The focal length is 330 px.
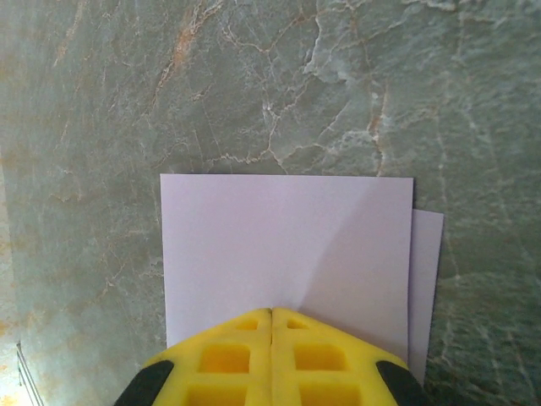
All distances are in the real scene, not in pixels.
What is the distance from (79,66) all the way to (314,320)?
21.0 cm

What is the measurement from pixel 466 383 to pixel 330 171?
5.0 cm

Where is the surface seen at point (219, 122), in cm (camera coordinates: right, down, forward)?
(-1.8, -2.5, 10.8)

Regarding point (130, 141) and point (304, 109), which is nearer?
point (304, 109)

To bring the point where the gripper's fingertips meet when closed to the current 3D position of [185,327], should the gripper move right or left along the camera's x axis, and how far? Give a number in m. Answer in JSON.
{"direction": "left", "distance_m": 0.036}

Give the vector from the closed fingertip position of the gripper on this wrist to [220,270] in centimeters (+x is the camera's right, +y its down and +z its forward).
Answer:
(-1.8, -1.2, 1.8)

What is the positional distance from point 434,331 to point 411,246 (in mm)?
17

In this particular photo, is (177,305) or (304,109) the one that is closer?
(304,109)

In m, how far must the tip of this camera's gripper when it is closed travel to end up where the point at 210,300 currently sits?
0.033

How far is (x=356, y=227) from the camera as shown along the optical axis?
0.074 m

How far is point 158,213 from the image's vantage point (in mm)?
145

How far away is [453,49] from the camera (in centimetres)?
5.8

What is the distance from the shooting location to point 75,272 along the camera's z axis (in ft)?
0.830

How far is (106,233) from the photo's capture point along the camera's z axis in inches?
7.65

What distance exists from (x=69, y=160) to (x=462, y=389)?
261 millimetres

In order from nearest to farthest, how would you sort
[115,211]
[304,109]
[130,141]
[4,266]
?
[304,109] < [130,141] < [115,211] < [4,266]

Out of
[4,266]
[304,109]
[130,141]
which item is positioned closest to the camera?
[304,109]

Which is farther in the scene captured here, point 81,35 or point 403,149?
point 81,35

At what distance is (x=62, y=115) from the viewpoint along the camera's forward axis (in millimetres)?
240

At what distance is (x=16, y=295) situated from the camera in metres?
0.521

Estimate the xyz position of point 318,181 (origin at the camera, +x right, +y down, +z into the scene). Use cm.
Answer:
(1.1, -0.5, 8.1)

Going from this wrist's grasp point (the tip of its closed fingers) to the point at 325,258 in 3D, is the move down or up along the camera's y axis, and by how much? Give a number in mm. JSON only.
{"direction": "up", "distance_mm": 21}

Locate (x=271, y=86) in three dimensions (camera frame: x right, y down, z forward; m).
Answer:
(-0.001, -0.031, 0.090)

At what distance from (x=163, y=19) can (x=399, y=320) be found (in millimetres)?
131

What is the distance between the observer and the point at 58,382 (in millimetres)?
342

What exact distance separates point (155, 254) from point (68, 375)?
25.2 cm

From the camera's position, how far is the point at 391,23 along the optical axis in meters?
0.065
